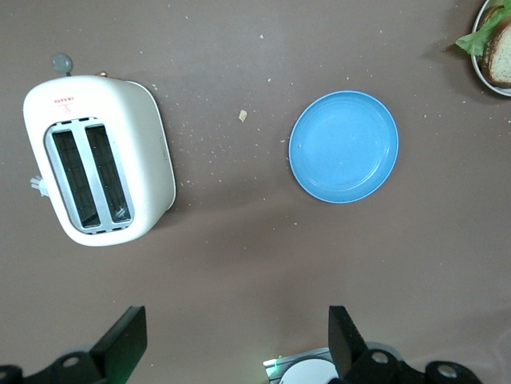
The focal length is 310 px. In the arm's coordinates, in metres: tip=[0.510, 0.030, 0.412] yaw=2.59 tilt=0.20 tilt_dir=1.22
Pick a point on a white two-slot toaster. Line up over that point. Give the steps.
White two-slot toaster: pixel (99, 160)
Spot straight below the gripper: (242, 164)
Error right in the image ≈ -0.190 m
Error up in the image ≈ 0.038 m
Image right, in the arm's axes = (cos(yaw), sin(yaw)) = (cos(2.59), sin(2.59)) = (-0.852, 0.524)
Image up, in the arm's axes = (-sin(yaw), cos(yaw)) = (-0.524, -0.852)
Move = error right × image right + error up × image up = -0.190 × (-0.852, 0.524) + 0.038 × (-0.524, -0.852) = (0.142, -0.132) m
New position = tip + move = (0.510, 0.030) + (0.142, -0.132) = (0.652, -0.102) m
Distance to move = √(0.142² + (-0.132)²) = 0.194 m
Lined up before the move (within 0.02 m)? 0.194 ≥ 0.02, so no
